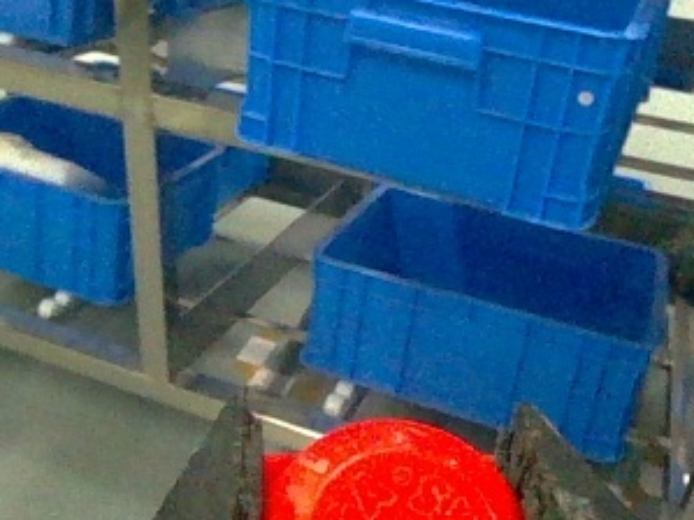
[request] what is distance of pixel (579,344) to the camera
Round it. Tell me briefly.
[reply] Maybe 1.1 m.
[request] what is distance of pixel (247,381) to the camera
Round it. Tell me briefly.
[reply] Maybe 1.3 m.
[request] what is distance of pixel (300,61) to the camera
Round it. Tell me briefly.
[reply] Maybe 0.8 m.
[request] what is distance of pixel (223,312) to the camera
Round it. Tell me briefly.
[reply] Maybe 1.4 m.
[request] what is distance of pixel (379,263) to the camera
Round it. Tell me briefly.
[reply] Maybe 1.4 m.
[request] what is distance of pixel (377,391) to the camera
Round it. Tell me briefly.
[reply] Maybe 1.3 m.
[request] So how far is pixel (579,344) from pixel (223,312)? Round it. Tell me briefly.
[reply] Around 0.5 m, point to point.
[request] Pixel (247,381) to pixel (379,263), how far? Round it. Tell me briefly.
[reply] 0.3 m
